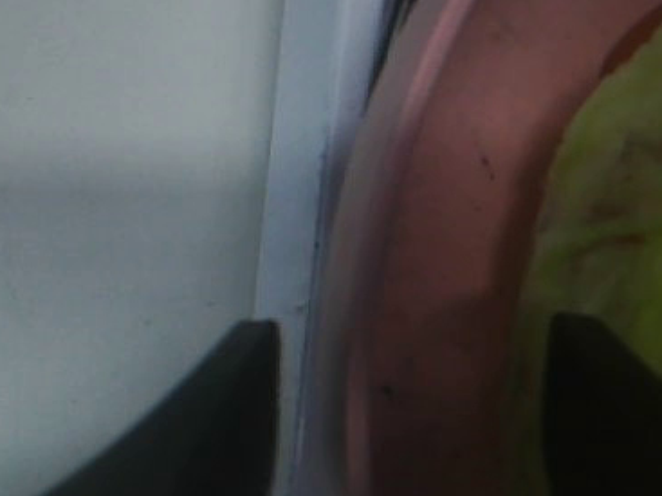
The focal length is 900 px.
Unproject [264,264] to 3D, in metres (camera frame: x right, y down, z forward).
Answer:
(-0.013, 0.003, 0.182)

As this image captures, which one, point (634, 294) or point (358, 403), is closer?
point (358, 403)

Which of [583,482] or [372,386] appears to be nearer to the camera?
[583,482]

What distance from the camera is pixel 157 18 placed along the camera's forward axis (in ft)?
0.61

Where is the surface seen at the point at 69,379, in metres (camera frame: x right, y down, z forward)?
(-0.053, 0.026, 0.195)

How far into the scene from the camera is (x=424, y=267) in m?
0.15

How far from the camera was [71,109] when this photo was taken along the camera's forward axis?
0.599 feet

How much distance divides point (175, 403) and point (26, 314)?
0.10m

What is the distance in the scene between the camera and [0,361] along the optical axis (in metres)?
0.19

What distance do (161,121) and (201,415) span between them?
4.26 inches

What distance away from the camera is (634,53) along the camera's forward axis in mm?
155

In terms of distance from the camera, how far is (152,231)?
0.20 m

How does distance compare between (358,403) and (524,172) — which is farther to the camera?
(524,172)

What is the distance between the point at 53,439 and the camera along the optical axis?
19.6cm

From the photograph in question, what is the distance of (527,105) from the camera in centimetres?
15.2

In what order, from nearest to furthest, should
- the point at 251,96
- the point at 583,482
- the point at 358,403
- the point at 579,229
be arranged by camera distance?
the point at 583,482, the point at 358,403, the point at 579,229, the point at 251,96

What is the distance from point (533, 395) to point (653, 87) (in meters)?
0.06

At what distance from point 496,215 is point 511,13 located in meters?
0.04

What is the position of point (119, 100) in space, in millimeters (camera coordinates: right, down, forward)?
(-43, -30, 186)

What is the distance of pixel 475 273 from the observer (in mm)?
152

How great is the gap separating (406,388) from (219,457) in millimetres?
65

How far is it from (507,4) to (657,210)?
0.146 feet

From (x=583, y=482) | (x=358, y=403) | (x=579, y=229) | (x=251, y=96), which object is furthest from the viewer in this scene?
(x=251, y=96)
